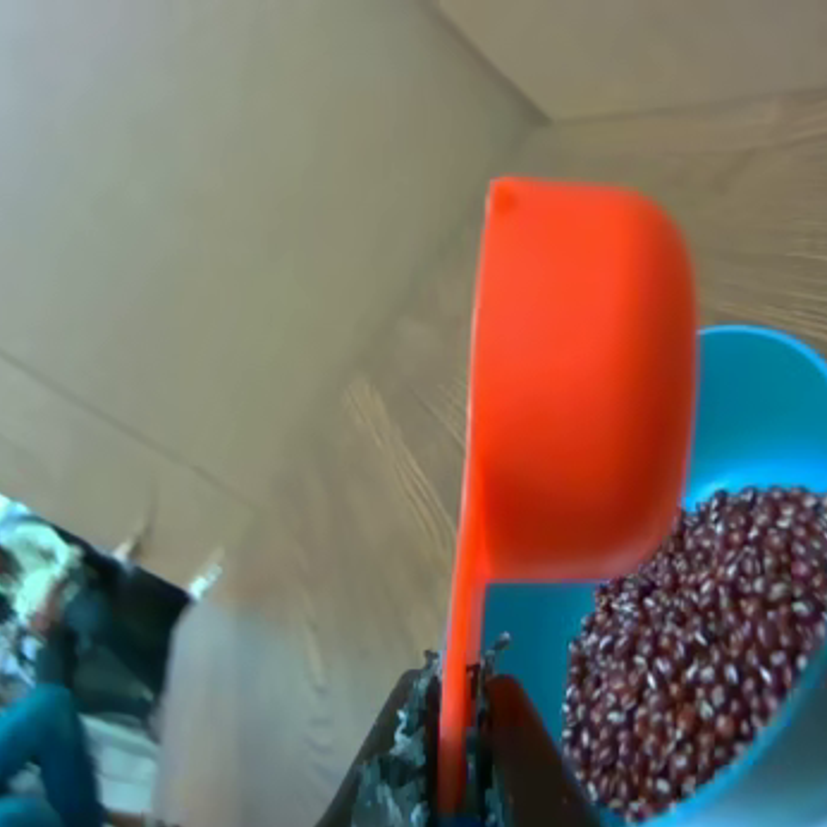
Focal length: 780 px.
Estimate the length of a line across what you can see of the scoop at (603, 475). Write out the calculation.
Physical span ≈ 3.0 cm
Endpoints: (468, 465), (685, 482)
Span in the image = sqrt((685 - 468)^2 + (482 - 465)^2) = 218 px
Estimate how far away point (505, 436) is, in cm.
9.6
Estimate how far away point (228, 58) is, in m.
0.84
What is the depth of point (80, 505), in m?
0.98
